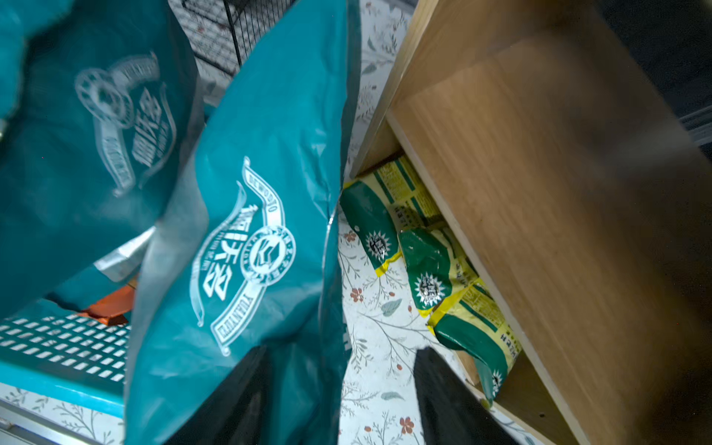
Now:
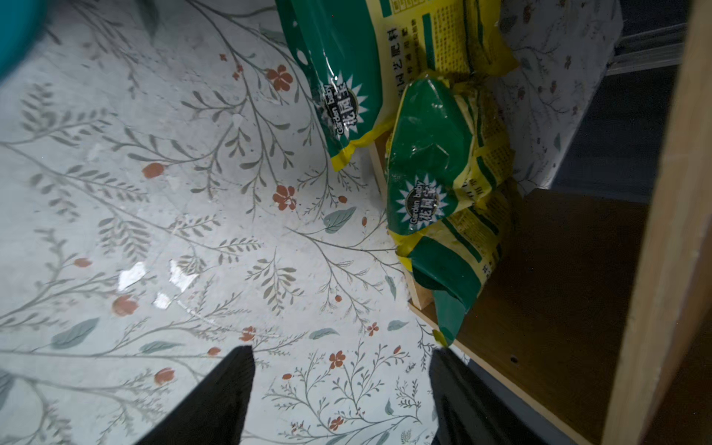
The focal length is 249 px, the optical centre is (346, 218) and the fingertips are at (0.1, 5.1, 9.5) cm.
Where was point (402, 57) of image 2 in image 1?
[404, 217]
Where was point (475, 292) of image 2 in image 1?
[499, 358]
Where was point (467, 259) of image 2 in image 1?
[484, 329]
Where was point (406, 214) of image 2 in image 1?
[422, 296]
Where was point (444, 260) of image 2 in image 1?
[463, 329]
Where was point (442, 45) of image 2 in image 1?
[426, 206]
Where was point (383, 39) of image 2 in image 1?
[393, 212]
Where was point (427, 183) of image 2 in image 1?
[427, 277]
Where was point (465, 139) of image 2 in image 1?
[442, 251]
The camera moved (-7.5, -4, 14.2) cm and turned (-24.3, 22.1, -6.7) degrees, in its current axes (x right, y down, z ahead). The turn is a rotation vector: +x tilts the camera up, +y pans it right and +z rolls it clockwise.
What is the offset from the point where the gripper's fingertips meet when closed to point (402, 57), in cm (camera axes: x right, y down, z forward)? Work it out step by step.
In image 1: (404, 217)
Lens distortion: small
With the camera's turn undone = (404, 217) rotated by (24.3, -22.1, 6.7) degrees = (313, 106)
Parallax in x = 313 - 402 = -89 px
Pixels from centre = 313 - 346 = -33 px
Depth = (focal length * move right - pixels from centre * move ahead) / parallax = (249 * (-7.5) - (-33) * 14.2) / (-89) = (-1867.5 - (-468.6)) / (-89) = -1398.9 / (-89) = 15.7 cm
Right of the camera: about 3.6 cm
Down from the camera: about -9.5 cm
From the fingertips = (right, down, depth) - fingertips = (3.6, -9.5, 15.7) - (0.1, 5.1, 9.5) = (3.5, -14.6, 6.2) cm
Is that point where the fingertips would close? no
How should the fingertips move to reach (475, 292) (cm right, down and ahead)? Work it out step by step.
In image 1: (499, 358)
Lens distortion: small
With the camera's turn undone = (499, 358) rotated by (24.3, -22.1, 6.7) degrees = (369, 238)
Parallax in x = 369 - 475 = -106 px
Pixels from centre = 369 - 346 = 23 px
Depth = (focal length * move right - pixels from centre * move ahead) / parallax = (249 * (-7.5) - 23 * 14.2) / (-106) = (-1867.5 - 326.6) / (-106) = -2194.1 / (-106) = 20.7 cm
Right of the camera: about 10.7 cm
Down from the camera: about 5.7 cm
From the fingertips = (right, down, depth) - fingertips = (10.7, 5.7, 20.7) - (0.1, 5.1, 9.5) = (10.6, 0.6, 11.2) cm
Is that point where the fingertips would close? no
